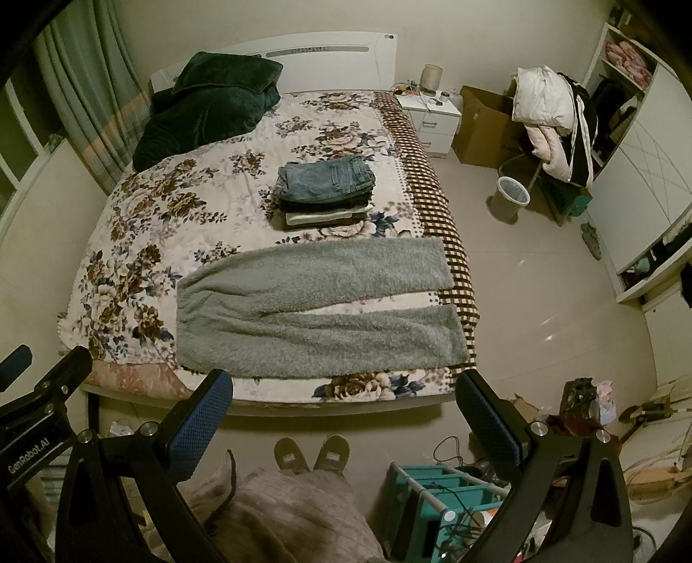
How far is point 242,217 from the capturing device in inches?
40.21

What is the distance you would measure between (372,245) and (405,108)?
1377 mm

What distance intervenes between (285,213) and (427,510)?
1135mm

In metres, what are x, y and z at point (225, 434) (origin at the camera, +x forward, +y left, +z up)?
(1.110, 0.599, -0.708)

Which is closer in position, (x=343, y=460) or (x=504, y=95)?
(x=343, y=460)

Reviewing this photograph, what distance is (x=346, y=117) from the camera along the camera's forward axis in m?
1.400

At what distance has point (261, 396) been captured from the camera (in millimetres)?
771

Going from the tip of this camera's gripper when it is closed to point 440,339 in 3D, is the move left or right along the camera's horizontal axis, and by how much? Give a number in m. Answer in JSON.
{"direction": "right", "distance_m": 0.314}

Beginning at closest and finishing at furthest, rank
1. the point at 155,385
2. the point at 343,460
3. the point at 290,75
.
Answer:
the point at 155,385
the point at 343,460
the point at 290,75

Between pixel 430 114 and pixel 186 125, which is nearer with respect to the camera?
pixel 186 125

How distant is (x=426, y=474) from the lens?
3.200 feet

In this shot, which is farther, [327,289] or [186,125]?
[186,125]

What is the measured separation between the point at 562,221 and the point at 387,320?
90.33 inches

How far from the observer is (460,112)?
1764mm

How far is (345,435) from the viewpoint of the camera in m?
1.152

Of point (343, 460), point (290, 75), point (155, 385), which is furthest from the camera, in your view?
point (290, 75)

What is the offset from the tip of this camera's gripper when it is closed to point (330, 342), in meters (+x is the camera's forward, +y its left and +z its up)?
(0.683, 0.044, -0.113)

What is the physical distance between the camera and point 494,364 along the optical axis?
1324 millimetres

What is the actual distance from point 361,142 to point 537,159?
1.403 meters

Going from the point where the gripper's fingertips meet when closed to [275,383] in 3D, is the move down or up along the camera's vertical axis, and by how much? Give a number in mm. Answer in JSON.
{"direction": "down", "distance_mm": 247}

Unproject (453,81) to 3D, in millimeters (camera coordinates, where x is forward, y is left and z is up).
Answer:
(1587, -928, 1808)

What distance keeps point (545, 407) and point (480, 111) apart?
215.3 centimetres

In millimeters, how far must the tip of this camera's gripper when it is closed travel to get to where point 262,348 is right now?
736

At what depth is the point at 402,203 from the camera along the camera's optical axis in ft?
3.460

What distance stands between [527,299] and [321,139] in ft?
5.405

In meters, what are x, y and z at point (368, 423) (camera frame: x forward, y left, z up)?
(1.179, -0.117, -0.629)

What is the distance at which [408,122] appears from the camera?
4.600 feet
